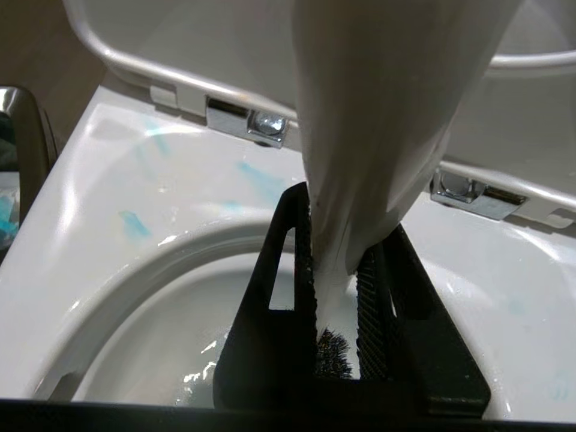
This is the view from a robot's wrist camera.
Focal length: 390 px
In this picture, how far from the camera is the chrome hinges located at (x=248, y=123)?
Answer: Roughly 27.0 cm.
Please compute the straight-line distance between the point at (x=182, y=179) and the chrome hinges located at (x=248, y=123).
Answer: Roughly 6.0 cm.
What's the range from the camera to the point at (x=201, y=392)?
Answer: Roughly 33.6 cm.
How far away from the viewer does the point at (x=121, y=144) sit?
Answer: Roughly 26.8 cm.
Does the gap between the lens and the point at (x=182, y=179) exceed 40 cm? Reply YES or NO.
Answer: NO.
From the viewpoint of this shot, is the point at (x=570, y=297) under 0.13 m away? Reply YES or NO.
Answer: NO.
